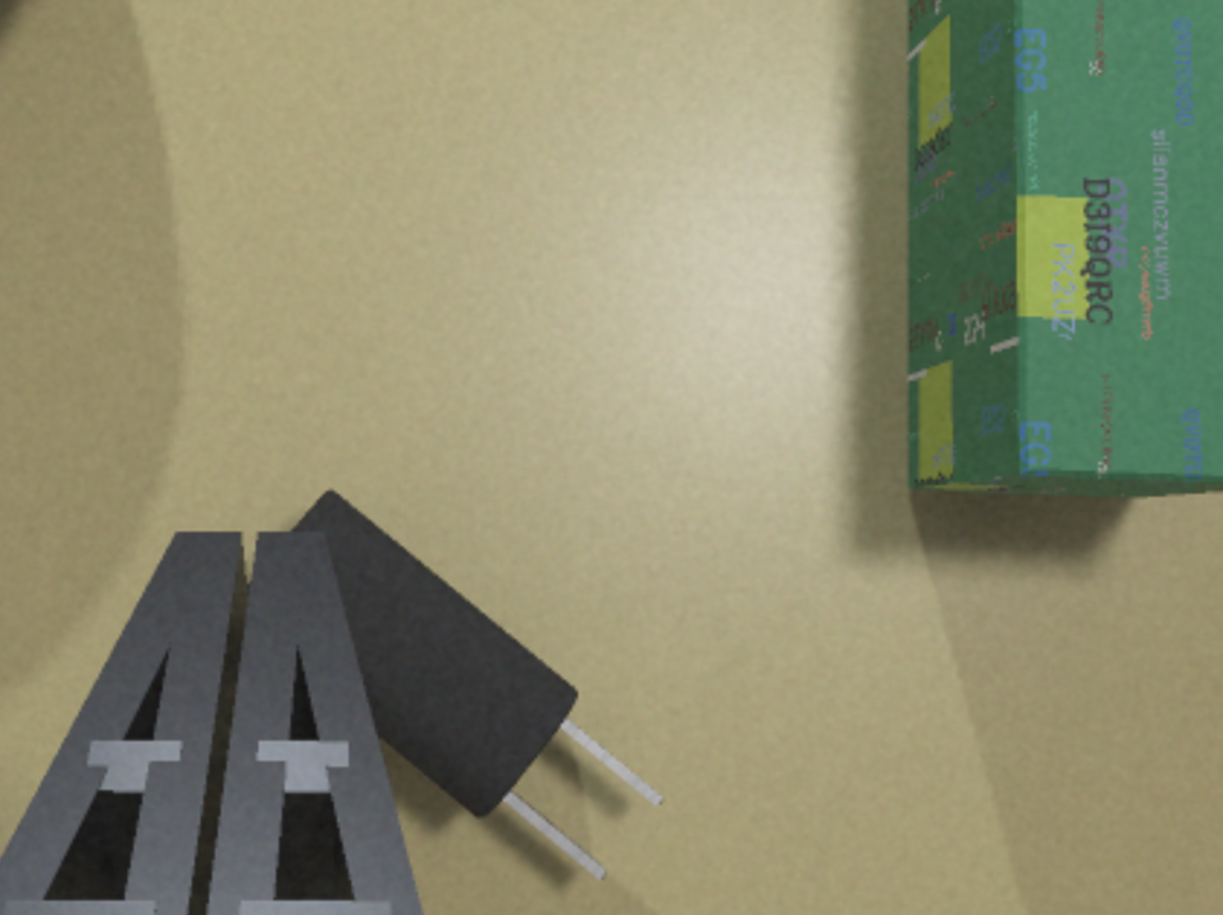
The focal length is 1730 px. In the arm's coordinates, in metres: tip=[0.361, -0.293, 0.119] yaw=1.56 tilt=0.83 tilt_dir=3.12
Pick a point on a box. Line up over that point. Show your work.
Box: pixel (1102, 169)
Spot straight below the gripper: (330, 563)
Gap right in the image ≈ 0.097 m
Gap up in the image ≈ 0.050 m
Image right, in the arm's axes = (cos(yaw), sin(yaw)) = (cos(1.56), sin(1.56)) = (0.011, 1.000)
Image up, in the arm's axes = (-sin(yaw), cos(yaw)) = (-1.000, 0.011)
Move = gap right × image right + gap up × image up = 0.097 × (0.011, 1.000) + 0.050 × (-1.000, 0.011) = (-0.049, 0.098) m
Goal = tip + move = (0.361, -0.293) + (-0.049, 0.098) = (0.312, -0.195) m
Length of the move = √((-0.049)² + 0.098²) = 0.110 m
Lined up already (within 0.02 m)? 0.110 ≥ 0.02, so no
